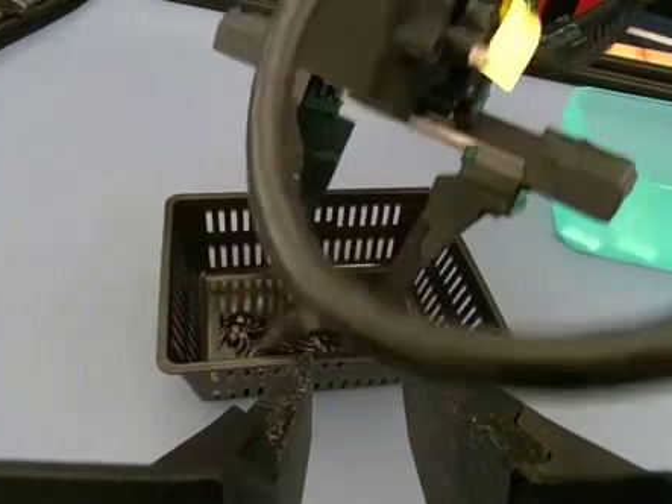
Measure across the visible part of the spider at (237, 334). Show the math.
True size ≈ 2.2 cm
Edge pixels: (232, 348), (247, 313)
Apparent size = √((247 − 232)² + (348 − 313)²) = 38 px
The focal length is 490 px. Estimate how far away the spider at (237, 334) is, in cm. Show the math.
Distance from the camera = focal length × true size / apparent size = 490 × 2.2 / 38 = 28.4 cm
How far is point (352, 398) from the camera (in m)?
0.253
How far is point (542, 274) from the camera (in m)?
0.327
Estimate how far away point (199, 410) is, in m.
0.241
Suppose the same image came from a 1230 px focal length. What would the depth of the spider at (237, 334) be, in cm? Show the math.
Distance from the camera = focal length × true size / apparent size = 1230 × 2.2 / 38 = 71.2 cm
